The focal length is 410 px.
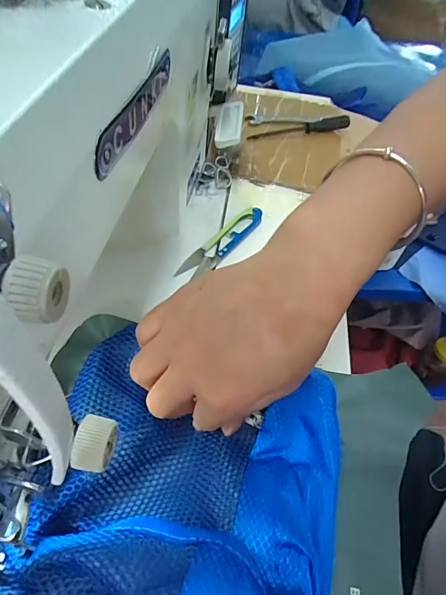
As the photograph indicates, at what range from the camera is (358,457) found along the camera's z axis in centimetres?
27.4

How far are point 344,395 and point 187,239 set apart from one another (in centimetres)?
20.2

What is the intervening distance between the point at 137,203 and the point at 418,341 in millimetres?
963

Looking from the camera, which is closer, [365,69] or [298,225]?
[298,225]

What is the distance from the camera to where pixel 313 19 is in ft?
4.512

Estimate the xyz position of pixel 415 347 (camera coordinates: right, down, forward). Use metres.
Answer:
(0.506, 0.132, 1.084)

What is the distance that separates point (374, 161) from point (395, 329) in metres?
0.930

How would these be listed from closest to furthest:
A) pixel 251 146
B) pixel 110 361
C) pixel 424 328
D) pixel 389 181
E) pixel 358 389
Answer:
pixel 389 181 → pixel 110 361 → pixel 358 389 → pixel 251 146 → pixel 424 328

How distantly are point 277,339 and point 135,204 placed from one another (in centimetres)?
19.6

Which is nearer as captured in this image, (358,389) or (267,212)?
(358,389)

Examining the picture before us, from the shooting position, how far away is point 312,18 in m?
1.365

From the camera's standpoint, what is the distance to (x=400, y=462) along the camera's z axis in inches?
10.89

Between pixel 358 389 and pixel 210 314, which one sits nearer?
pixel 210 314

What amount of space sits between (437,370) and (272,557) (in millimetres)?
1027

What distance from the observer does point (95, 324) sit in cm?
32.2

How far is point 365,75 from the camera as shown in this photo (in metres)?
1.090

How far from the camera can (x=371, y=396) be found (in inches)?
12.29

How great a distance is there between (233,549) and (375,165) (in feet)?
0.692

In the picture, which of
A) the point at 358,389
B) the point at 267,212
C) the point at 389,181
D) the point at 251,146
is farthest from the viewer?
the point at 251,146

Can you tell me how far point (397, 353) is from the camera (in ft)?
3.567

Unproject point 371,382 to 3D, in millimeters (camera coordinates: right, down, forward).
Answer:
(115, 66, 319)

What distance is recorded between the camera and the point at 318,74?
1109 millimetres

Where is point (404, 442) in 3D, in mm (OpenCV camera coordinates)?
(127, 102, 289)
